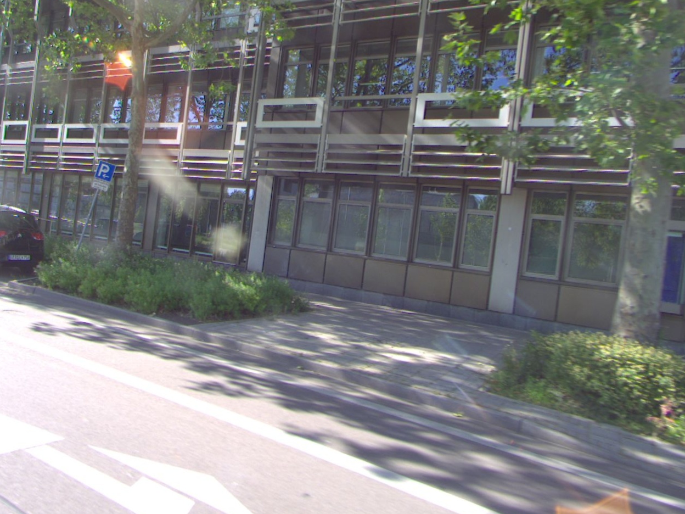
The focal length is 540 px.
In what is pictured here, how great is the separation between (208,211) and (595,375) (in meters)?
33.5

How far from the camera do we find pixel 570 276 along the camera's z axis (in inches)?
531

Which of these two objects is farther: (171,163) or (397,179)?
(171,163)

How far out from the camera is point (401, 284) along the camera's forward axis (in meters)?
15.1

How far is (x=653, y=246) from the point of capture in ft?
24.4

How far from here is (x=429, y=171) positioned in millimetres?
14837

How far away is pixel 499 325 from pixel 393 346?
5.59 meters

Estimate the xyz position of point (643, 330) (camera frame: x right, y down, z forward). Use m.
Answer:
(3.91, 0.92, 7.52)

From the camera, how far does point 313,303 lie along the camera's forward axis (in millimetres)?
12978

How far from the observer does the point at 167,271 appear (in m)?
10.9

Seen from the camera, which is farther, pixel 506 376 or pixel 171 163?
pixel 171 163

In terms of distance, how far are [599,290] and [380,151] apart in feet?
19.9

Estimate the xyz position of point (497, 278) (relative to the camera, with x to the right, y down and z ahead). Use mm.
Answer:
(3834, 506, 13977)

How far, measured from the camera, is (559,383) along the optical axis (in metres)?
7.31

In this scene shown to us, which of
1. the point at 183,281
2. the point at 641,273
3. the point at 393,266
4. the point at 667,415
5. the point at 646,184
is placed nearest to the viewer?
the point at 667,415

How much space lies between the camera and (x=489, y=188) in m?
14.3

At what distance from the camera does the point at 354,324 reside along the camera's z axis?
11.1 meters

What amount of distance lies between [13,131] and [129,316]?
78.5 ft

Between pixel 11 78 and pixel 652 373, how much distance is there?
29.9m

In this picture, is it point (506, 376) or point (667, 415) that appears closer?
point (667, 415)

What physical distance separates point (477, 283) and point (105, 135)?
18416mm

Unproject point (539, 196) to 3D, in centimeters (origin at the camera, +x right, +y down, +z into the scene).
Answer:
(512, -153, 1478)

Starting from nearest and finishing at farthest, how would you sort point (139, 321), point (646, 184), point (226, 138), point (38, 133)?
1. point (646, 184)
2. point (139, 321)
3. point (226, 138)
4. point (38, 133)
